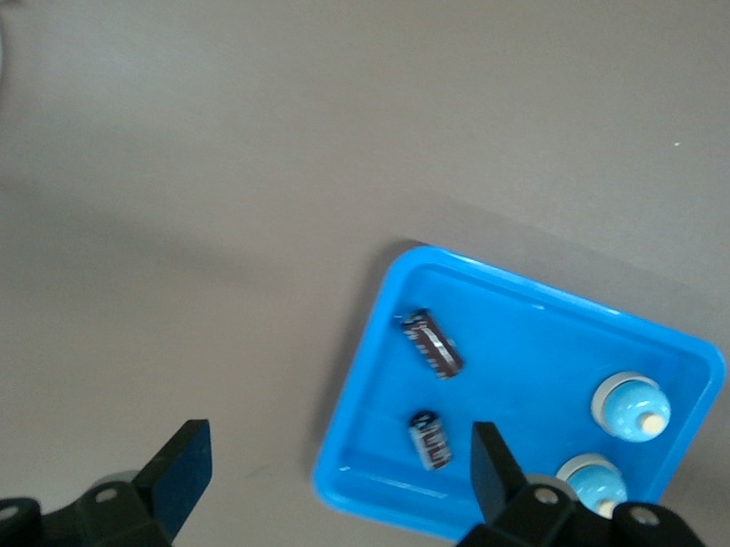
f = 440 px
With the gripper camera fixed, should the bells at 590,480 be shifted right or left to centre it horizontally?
Left
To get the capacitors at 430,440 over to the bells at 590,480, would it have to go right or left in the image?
Right
